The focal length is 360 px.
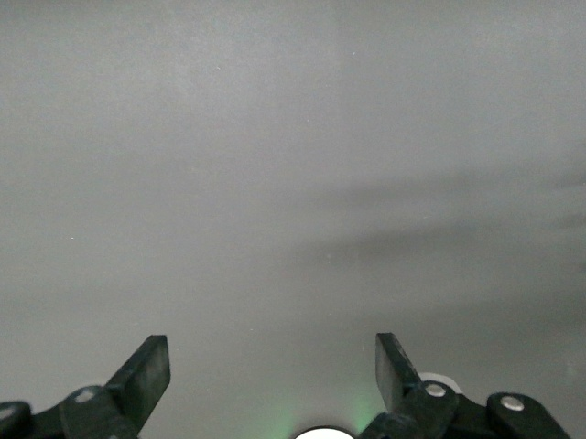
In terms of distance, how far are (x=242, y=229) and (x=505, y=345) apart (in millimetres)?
486

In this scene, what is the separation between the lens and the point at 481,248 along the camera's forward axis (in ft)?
1.80

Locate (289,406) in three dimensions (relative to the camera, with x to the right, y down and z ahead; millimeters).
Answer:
(-11, 331, 637)

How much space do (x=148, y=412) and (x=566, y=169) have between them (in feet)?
2.01

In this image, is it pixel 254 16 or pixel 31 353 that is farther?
pixel 31 353

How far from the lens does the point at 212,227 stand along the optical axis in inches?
21.24

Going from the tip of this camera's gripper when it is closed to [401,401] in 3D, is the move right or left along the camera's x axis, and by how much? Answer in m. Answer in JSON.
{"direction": "right", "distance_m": 0.044}

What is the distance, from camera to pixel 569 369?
61.3 cm

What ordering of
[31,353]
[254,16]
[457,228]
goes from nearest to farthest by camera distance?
1. [254,16]
2. [457,228]
3. [31,353]

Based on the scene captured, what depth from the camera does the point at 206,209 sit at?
532mm

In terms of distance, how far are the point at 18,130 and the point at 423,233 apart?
60.7cm

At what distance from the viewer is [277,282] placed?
566 mm

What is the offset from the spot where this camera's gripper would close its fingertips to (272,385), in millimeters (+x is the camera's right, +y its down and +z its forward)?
(-31, 224, 460)

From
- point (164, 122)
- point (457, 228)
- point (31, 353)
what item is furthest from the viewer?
point (31, 353)

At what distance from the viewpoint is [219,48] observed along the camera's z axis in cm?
46.8

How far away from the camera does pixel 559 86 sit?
1.583 feet

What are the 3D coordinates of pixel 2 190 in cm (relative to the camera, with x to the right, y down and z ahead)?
(-43.5, -4.9, 52.1)

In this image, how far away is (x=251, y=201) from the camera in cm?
52.8

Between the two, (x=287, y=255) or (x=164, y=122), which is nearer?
(x=164, y=122)

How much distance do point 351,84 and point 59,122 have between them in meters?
0.41

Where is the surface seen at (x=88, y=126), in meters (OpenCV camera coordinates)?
(-0.292, -0.137, 0.496)

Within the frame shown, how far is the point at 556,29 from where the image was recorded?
0.46m

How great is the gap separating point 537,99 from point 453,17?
0.16m

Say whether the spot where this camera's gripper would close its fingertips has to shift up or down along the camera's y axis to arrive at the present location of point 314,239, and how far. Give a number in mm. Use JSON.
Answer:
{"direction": "up", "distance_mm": 38}

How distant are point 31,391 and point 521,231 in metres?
0.87

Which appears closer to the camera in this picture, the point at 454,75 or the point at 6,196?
the point at 454,75

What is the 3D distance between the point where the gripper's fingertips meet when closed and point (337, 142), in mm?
389
